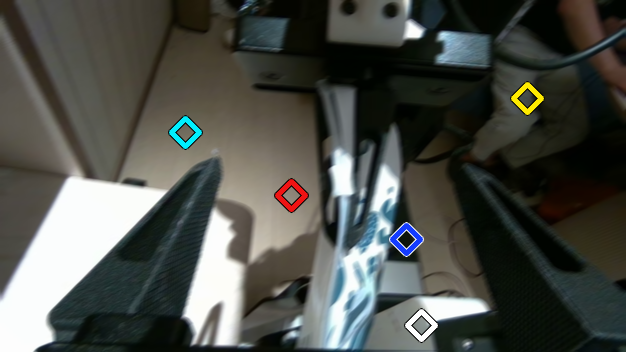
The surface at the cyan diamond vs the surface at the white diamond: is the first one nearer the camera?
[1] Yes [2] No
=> [2] No
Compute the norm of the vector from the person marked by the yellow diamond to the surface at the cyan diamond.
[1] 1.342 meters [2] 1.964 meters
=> [1] 1.342 meters
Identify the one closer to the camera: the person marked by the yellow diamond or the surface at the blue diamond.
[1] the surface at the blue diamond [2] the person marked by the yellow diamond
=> [1] the surface at the blue diamond
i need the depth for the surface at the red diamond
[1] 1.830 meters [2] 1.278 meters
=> [2] 1.278 meters
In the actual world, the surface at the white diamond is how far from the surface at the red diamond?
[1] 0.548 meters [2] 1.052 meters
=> [2] 1.052 meters
